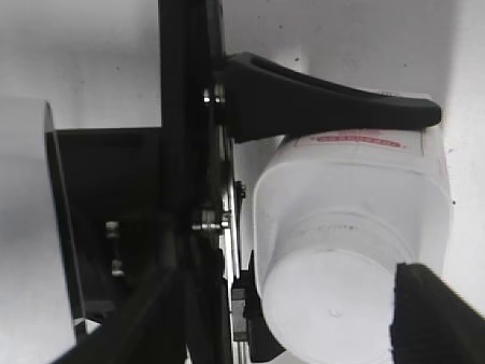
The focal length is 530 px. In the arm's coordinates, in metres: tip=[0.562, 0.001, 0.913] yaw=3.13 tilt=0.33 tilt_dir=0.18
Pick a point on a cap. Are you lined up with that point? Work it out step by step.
Cap: at (330, 305)
Spot straight below the gripper: (298, 287)
Gap right in the picture ~ 0.008 m
Gap up in the picture ~ -0.004 m
Picture right, in the arm's axes = (cos(yaw), sin(yaw)) = (cos(3.13), sin(3.13)) = (-1.000, 0.012)
Picture up, in the arm's axes = (-sin(yaw), cos(yaw)) = (-0.012, -1.000)
Move = gap right * picture right + gap up * picture up = 0.008 * (-1.000, 0.012) + (-0.004) * (-0.012, -1.000) = (-0.008, 0.004) m
Target = tip + move = (0.562, 0.001) + (-0.008, 0.004) = (0.554, 0.005) m
Length of the move = sqrt((-0.008)**2 + 0.004**2) = 0.009 m
Lined up (within 0.02 m)? 0.009 < 0.02, so yes
